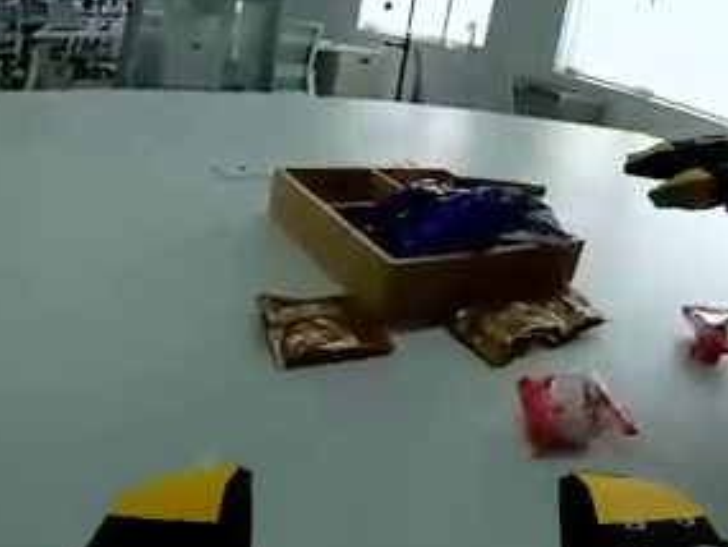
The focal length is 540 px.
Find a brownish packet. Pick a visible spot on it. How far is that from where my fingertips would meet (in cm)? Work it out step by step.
Where the fingertips would meet: pixel (387, 433), depth ≈ 12.4 cm
Brownish packet: pixel (307, 331), depth ≈ 31.0 cm
Ahead = object depth - fingertip depth = 31.0 - 12.4 = 18.6 cm
Right of the fingertips ≈ -5.0 cm
Down from the fingertips ≈ 1.1 cm
Straight-line distance = sqrt(ahead^2 + right^2 + down^2) = sqrt(18.6^2 + (-5.0)^2 + 1.1^2) = 19.3 cm
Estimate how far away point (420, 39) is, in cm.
390.1
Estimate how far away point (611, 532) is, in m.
0.075
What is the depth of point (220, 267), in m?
0.382
